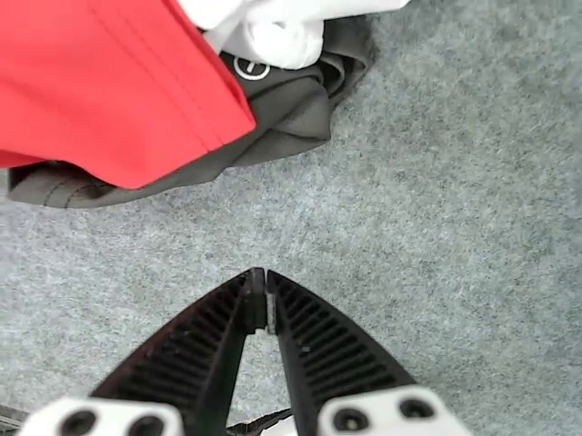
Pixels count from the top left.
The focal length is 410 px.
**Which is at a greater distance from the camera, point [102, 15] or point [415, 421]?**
Point [102, 15].

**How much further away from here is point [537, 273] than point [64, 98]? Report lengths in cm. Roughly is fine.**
10 cm.

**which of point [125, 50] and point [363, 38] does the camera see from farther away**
Point [363, 38].

